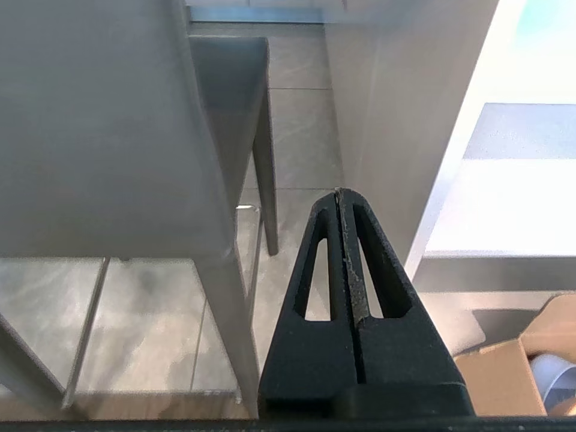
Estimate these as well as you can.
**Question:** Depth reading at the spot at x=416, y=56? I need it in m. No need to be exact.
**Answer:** roughly 0.43 meters

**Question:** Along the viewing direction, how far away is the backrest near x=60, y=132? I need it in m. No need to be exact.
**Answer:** roughly 0.27 meters

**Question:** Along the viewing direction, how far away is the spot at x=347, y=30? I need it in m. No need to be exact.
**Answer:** roughly 1.07 meters

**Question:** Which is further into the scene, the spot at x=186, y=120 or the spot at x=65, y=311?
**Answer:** the spot at x=65, y=311

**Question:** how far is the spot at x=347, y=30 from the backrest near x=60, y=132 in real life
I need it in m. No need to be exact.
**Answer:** roughly 0.98 meters

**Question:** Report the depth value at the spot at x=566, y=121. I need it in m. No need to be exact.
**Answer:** roughly 0.65 meters

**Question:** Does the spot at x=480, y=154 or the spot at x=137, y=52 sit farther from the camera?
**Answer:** the spot at x=480, y=154

